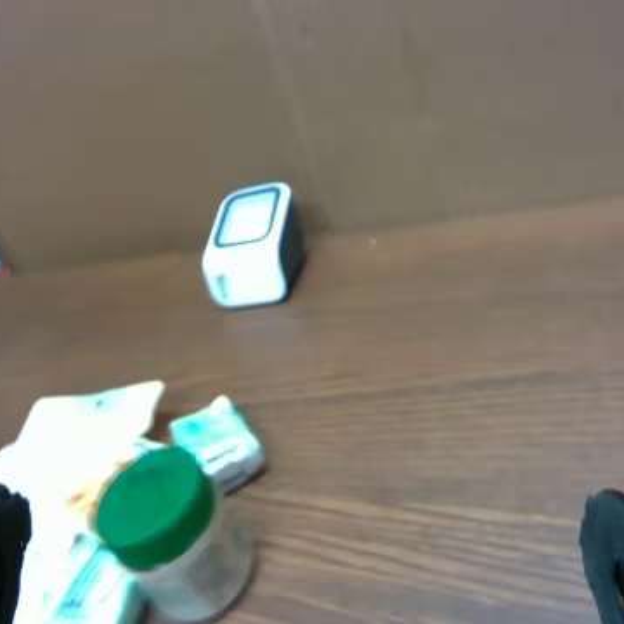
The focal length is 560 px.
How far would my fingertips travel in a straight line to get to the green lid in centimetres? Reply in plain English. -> 22.8 cm in a straight line.
